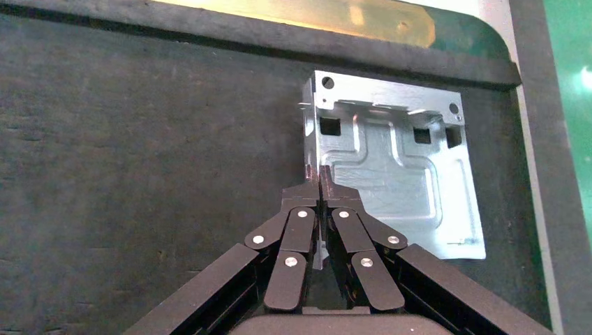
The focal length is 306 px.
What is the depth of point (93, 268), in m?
0.16
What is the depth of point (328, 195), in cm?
13.3
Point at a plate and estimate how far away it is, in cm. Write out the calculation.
Pixel: (401, 172)
Edges: (305, 152), (473, 179)
Apparent size = √((473 − 305)² + (179 − 152)²) = 170 px
Real size ≈ 10.9 cm
Depth = focal length × real size / apparent size = 306 × 10.9 / 170 = 19.6 cm
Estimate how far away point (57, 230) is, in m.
0.16
